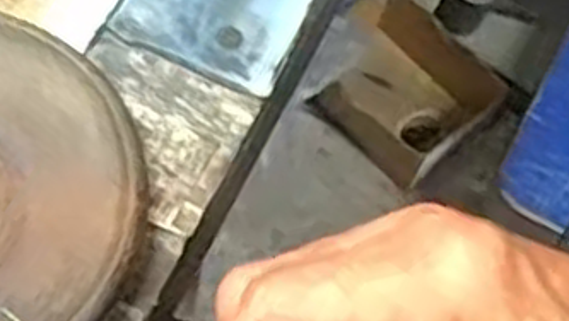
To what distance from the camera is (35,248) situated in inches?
11.31

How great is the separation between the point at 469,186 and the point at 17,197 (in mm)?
823

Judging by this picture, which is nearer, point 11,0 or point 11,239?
point 11,239

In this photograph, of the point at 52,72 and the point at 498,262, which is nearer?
the point at 498,262

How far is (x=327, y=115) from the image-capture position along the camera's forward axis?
1.08m

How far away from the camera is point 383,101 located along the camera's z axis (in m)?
1.11

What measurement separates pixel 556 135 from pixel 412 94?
184mm

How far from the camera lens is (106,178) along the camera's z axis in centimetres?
29.3

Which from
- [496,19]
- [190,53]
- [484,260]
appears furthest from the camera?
[496,19]

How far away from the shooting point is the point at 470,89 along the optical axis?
109.5 centimetres

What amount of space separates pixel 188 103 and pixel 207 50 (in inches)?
0.68

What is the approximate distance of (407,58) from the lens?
1.12 m

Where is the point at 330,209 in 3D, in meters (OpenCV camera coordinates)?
(0.043, 0.045, 1.060)

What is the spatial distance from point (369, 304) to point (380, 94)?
894 mm

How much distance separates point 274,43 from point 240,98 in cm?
2.0

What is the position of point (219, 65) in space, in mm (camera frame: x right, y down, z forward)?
(-19, -28, 326)

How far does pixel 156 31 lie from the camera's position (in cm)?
32.9

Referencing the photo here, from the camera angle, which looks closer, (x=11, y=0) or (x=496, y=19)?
(x=11, y=0)

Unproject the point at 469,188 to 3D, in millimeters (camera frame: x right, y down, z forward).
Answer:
(173, 26, 1080)

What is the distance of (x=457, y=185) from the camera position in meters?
1.09

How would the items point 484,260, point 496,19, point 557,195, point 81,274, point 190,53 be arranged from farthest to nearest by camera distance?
point 496,19 > point 557,195 > point 190,53 > point 81,274 > point 484,260

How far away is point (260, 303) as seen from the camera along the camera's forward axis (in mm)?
235

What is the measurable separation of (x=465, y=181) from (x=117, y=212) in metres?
0.83
